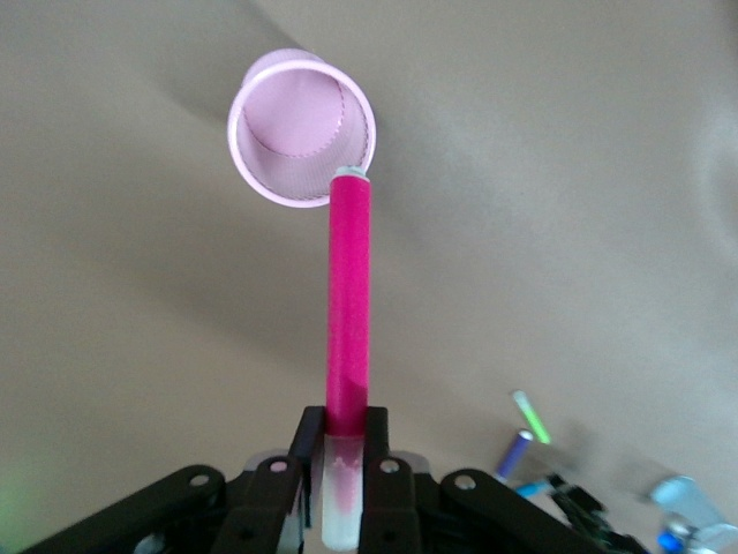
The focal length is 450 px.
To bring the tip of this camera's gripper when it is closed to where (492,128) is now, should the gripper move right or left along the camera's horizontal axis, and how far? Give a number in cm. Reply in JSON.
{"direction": "right", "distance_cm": 11.7}

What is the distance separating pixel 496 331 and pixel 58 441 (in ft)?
1.67

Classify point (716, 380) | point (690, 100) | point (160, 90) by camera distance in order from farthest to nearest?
point (716, 380) → point (690, 100) → point (160, 90)

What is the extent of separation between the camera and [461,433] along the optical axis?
63.2 cm

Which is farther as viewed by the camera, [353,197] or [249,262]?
[249,262]

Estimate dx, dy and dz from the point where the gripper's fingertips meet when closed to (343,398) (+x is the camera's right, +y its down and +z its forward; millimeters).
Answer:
(0, -23, -13)

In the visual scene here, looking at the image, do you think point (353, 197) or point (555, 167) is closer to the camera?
point (353, 197)

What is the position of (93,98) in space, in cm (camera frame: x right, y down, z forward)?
(-20.1, -13.2, 32.0)

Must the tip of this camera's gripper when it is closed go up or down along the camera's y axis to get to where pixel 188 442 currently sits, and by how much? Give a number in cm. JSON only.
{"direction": "down", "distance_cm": 12.9}

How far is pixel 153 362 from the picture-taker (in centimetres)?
45.5

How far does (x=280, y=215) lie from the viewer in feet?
1.31

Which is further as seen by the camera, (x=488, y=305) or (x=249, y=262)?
(x=488, y=305)

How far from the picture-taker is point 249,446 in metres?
0.55

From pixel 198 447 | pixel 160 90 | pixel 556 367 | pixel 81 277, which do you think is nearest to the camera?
pixel 160 90

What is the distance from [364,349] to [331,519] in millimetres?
58

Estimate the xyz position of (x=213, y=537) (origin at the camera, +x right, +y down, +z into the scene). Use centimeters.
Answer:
(-3.9, 6.2, 10.8)

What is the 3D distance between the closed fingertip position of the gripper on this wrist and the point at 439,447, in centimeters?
51.7

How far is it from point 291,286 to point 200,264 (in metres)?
0.09

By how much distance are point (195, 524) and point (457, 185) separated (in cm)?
36.7

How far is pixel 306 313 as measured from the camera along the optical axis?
0.46 metres

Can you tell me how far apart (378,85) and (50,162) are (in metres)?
0.26

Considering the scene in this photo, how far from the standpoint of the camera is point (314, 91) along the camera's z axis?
0.34m

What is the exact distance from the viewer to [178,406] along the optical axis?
494mm

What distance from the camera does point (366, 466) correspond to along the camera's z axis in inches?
4.79

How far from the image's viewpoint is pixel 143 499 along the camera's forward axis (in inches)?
4.02

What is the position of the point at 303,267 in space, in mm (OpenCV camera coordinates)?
(-66, -14, 432)

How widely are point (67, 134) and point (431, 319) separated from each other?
1.225 ft
